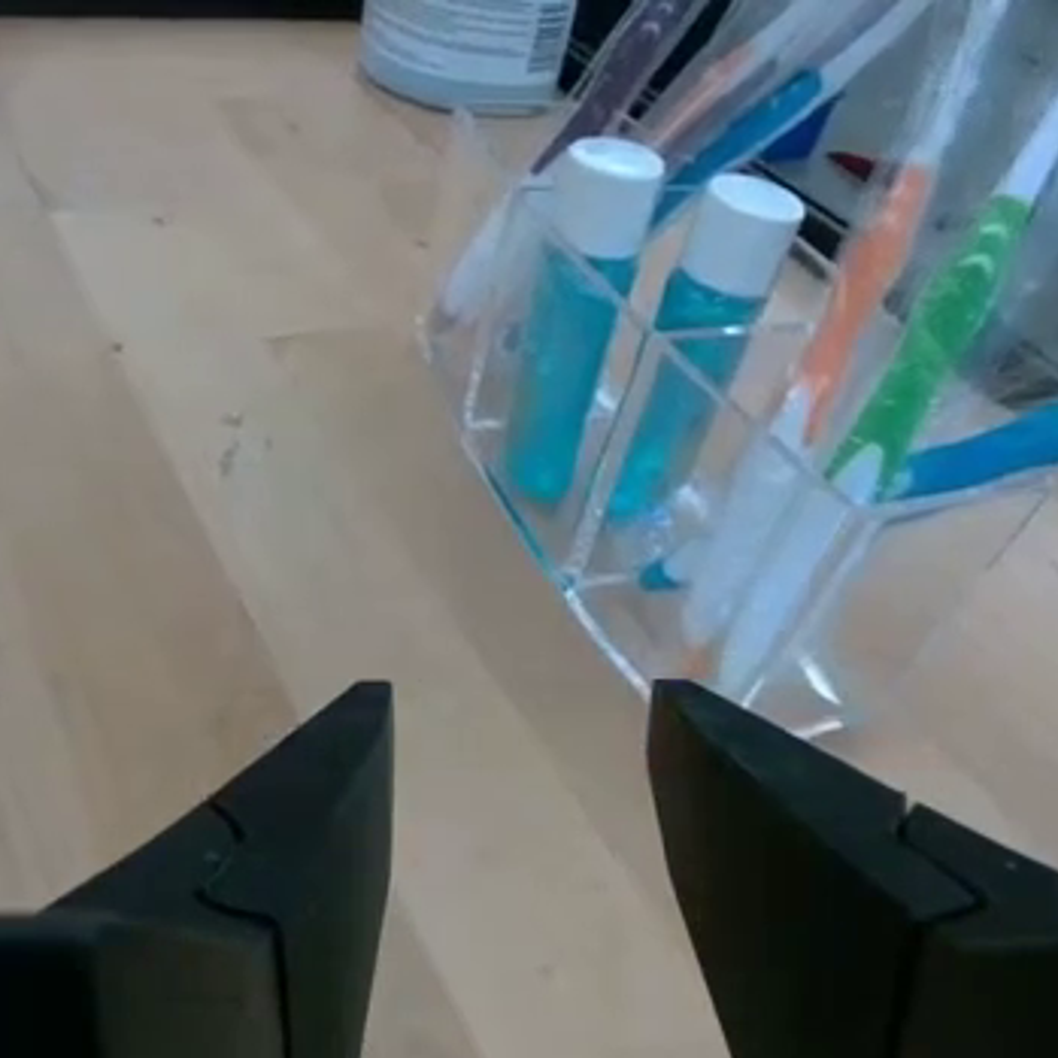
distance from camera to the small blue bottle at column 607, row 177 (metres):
0.217
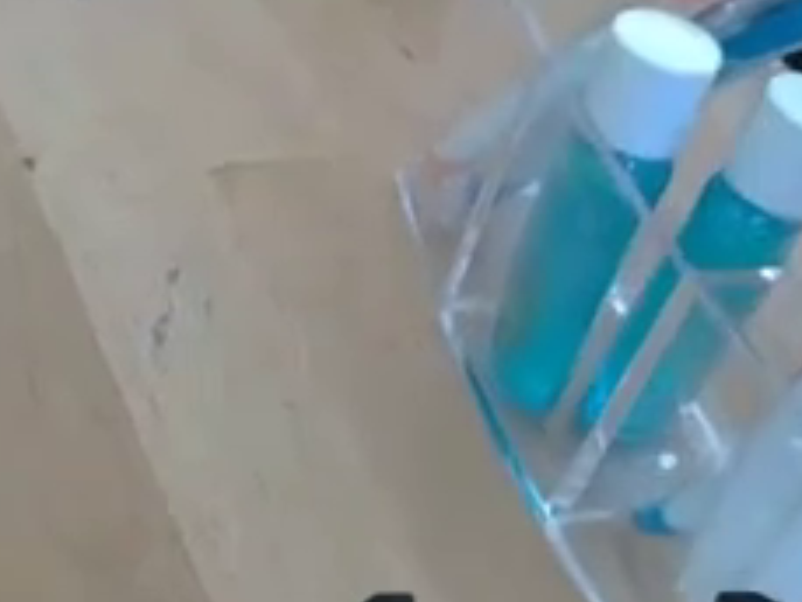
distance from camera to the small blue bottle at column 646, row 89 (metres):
0.213
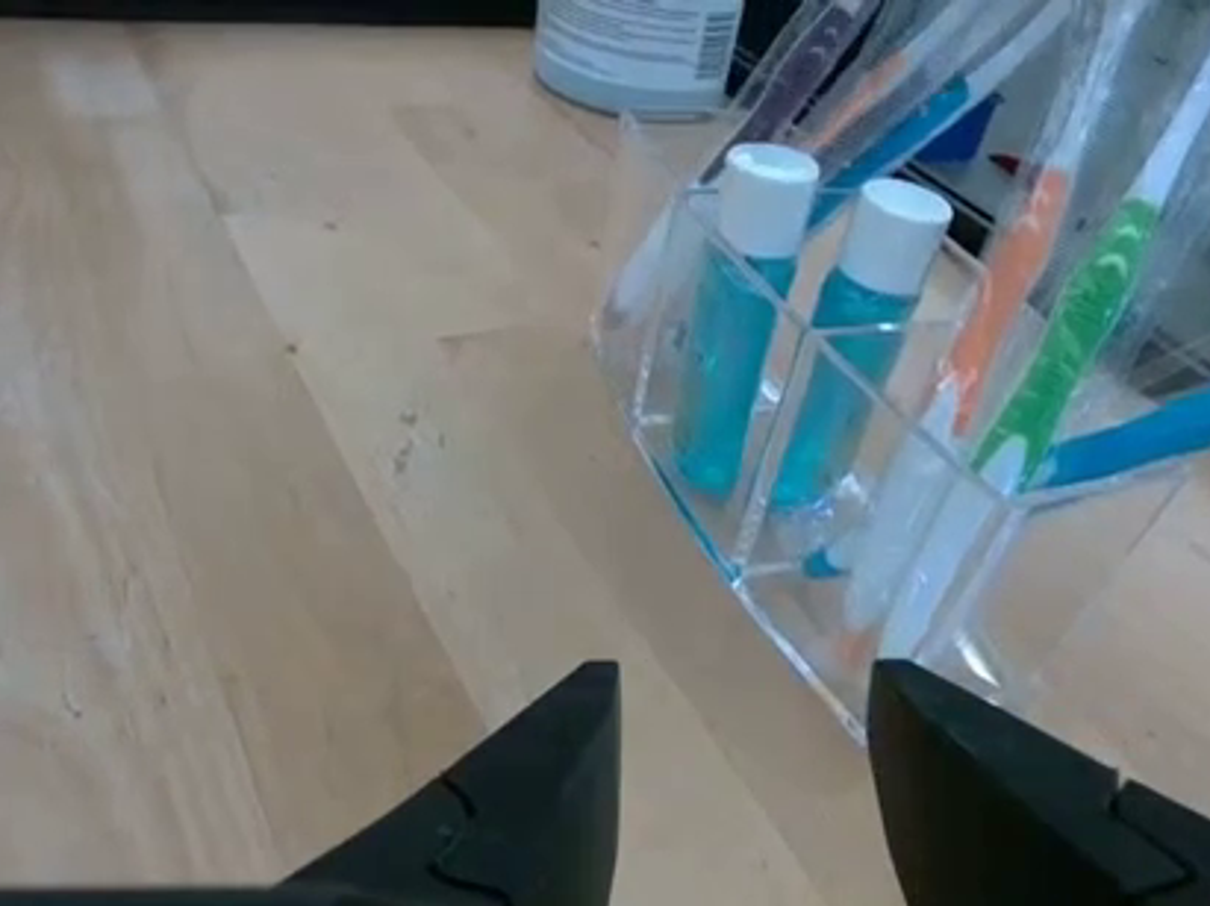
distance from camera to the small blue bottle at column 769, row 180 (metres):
0.218
